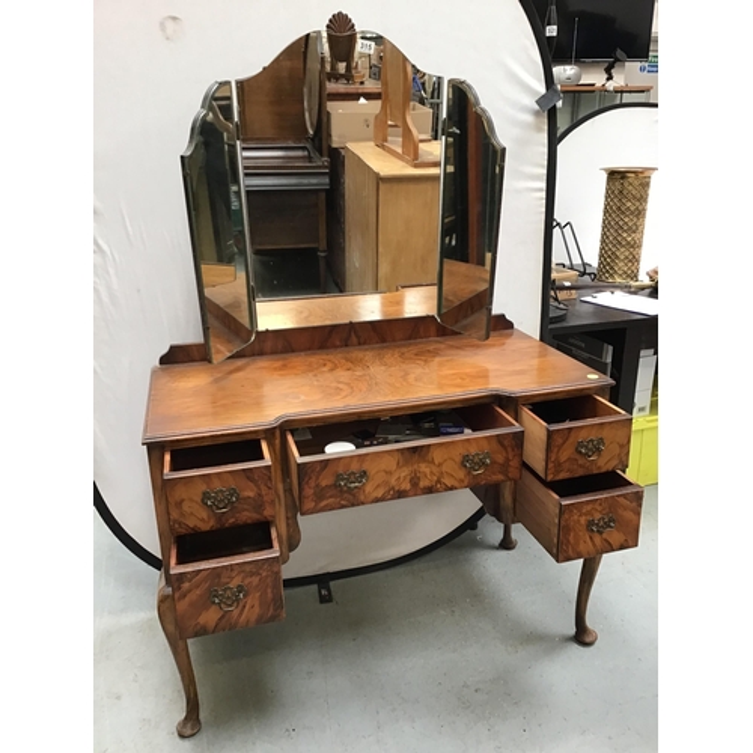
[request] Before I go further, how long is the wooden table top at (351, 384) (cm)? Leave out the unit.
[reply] 111
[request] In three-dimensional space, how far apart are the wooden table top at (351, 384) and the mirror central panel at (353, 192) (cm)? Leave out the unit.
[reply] 52
